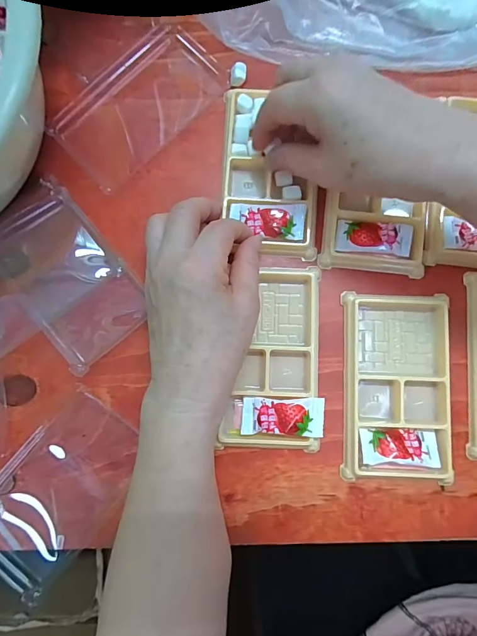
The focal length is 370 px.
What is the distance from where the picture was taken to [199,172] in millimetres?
308

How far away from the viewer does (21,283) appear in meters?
0.299

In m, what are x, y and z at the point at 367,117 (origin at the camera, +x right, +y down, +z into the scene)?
(0.070, -0.108, 0.202)

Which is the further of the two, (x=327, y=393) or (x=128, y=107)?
(x=128, y=107)

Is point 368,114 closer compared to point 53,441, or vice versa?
point 368,114

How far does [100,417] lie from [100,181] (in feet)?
0.606

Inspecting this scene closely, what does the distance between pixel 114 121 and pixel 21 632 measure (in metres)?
0.739

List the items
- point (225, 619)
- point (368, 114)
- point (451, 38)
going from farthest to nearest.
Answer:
point (451, 38) > point (225, 619) > point (368, 114)

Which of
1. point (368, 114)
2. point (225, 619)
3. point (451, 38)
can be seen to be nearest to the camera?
point (368, 114)

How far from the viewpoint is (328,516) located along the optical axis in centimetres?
27.5

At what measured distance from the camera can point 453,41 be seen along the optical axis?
0.972ft

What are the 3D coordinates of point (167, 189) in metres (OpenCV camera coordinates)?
(-0.058, -0.106, 0.307)

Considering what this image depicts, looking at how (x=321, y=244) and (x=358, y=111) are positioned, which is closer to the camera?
(x=358, y=111)

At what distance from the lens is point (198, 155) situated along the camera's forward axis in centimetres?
30.9

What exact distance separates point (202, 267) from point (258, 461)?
15.4 cm

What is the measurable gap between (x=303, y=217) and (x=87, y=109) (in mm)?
202

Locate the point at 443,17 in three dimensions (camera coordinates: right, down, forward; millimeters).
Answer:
(159, -233, 291)

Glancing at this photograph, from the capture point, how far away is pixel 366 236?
0.934 feet

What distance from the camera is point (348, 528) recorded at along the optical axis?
274 mm

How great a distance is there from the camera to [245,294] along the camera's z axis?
0.795 ft

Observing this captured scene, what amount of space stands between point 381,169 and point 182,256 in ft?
0.409

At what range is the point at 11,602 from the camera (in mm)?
592

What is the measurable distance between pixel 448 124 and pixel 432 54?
0.154m
